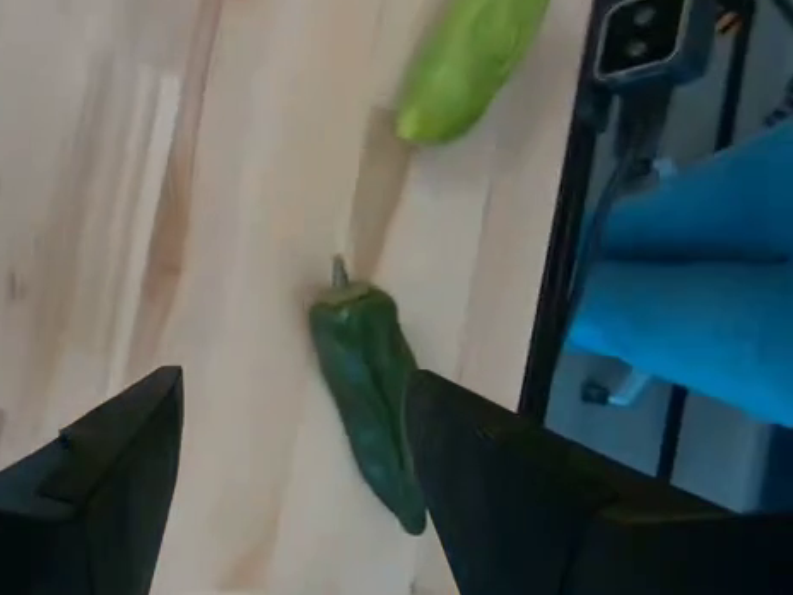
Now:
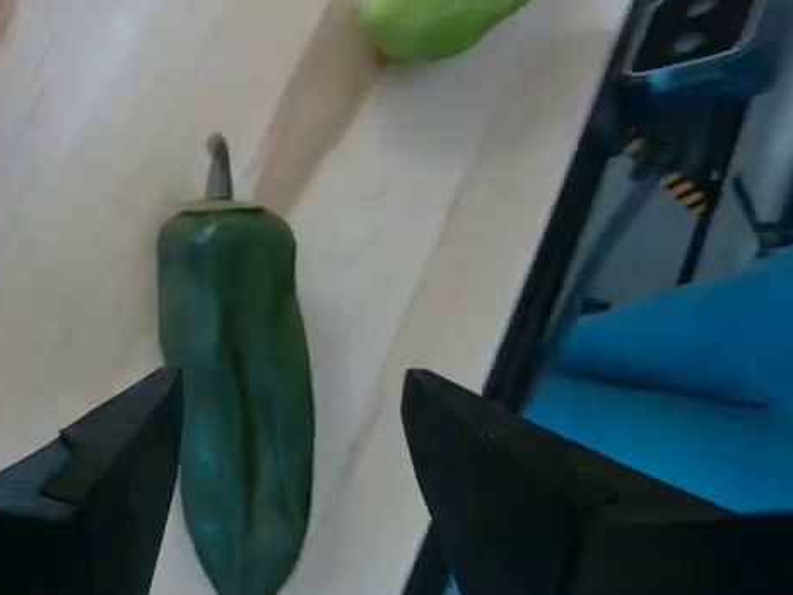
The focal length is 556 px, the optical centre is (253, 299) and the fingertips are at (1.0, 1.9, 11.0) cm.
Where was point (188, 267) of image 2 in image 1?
[341, 336]
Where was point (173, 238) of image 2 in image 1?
[321, 319]
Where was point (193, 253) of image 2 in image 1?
[338, 328]
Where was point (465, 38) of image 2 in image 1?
[472, 123]
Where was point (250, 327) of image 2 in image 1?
[381, 360]
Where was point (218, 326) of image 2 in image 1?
[364, 366]
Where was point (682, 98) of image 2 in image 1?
[642, 89]
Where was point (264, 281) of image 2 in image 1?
[383, 333]
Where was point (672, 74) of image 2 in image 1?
[630, 74]
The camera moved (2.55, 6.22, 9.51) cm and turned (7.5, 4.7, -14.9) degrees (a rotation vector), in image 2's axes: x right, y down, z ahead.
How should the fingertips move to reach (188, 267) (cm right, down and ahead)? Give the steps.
Same point in image 1: (341, 336)
Lens distortion: small
Corrected for the turn = (341, 336) rotated by (-7.5, -4.7, 14.9) degrees = (274, 425)
Disparity in y = 425 - 267 = 158 px
Pixels from centre = 425 - 299 = 126 px
Depth = (focal length * move down - pixels from centre * move ahead) / disparity = (556 * 6.22 - 126 * 9.51) / 158 = (3458.32 - 1198.26) / 158 = 2260.06 / 158 = 14.3 cm
Right of the camera = (x - centre x) * depth / focal length = (188 - 253) * 14.3 / 556 = -1.7 cm
Down from the camera = (y - centre y) * depth / focal length = (267 - 299) * 14.3 / 556 = -0.8 cm
Offset = (right, down, depth) - fingertips = (-1.7, -0.8, 14.3) - (1.0, 1.9, 11.0) = (-2.7, -2.7, 3.3) cm
Between the fingers? no
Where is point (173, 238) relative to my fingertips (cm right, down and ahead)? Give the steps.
Same point in image 1: (321, 319)
Lens distortion: small
Corrected for the turn = (321, 319) rotated by (-7.5, -4.7, 14.9) degrees = (259, 403)
Disparity in y = 403 - 238 = 165 px
Pixels from centre = 403 - 299 = 104 px
Depth = (focal length * move down - pixels from centre * move ahead) / disparity = (556 * 6.22 - 104 * 9.51) / 165 = (3458.32 - 989.04) / 165 = 2469.28 / 165 = 15.0 cm
Right of the camera = (x - centre x) * depth / focal length = (173 - 253) * 15.0 / 556 = -2.2 cm
Down from the camera = (y - centre y) * depth / focal length = (238 - 299) * 15.0 / 556 = -1.6 cm
Offset = (right, down, depth) - fingertips = (-2.2, -1.6, 15.0) - (1.0, 1.9, 11.0) = (-3.2, -3.5, 4.0) cm
Between the fingers? no
